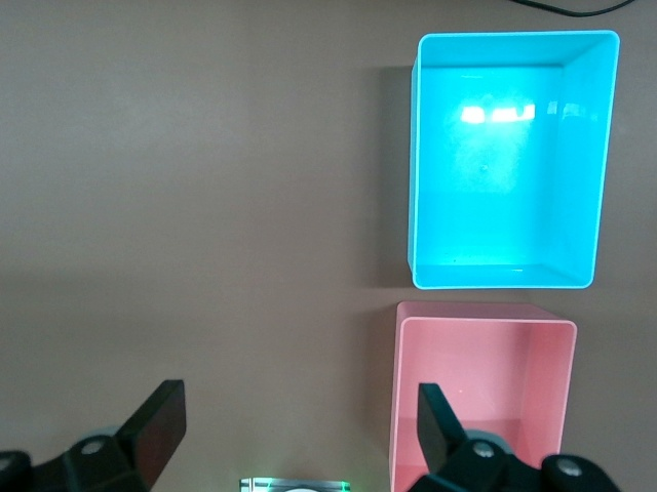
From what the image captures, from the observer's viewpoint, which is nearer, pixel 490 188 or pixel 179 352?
pixel 490 188

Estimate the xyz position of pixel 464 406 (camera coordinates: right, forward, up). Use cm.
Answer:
(22.5, 66.7, -26.8)

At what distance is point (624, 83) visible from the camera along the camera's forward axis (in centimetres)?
56.9

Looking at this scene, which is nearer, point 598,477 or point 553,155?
point 598,477

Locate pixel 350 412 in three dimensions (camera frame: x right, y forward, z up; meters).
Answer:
(0.034, 0.678, -0.283)

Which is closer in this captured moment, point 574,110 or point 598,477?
point 598,477

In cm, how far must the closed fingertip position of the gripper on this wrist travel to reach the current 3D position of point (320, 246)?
46.7

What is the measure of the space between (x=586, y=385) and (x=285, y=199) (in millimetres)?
585

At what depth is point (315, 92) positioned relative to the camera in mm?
584

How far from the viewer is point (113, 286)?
647 millimetres

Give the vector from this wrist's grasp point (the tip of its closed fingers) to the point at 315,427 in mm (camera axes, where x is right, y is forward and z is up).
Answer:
(-16, 522, -253)

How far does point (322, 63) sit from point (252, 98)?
0.382 ft

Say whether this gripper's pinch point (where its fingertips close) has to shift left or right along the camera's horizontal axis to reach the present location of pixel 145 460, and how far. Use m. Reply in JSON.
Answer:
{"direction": "left", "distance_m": 0.045}

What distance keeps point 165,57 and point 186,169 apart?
6.44 inches

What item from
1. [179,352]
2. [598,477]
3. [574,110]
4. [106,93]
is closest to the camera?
[598,477]

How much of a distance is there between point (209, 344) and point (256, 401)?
12.6cm

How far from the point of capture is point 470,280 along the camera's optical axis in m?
0.552

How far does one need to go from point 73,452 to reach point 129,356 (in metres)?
0.641

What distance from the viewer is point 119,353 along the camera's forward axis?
66.9 cm

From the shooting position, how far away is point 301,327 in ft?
2.139

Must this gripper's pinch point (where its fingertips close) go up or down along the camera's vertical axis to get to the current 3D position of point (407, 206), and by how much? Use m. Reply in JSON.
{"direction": "up", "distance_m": 0.123}

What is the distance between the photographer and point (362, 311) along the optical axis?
2.115 feet

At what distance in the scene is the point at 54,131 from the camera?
0.604 m

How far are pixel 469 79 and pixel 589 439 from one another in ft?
2.074

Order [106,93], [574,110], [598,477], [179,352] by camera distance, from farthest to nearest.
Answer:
[179,352]
[106,93]
[574,110]
[598,477]

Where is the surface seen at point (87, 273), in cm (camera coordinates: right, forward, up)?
(-39.7, 64.4, -4.2)

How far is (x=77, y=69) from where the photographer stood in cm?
58.6
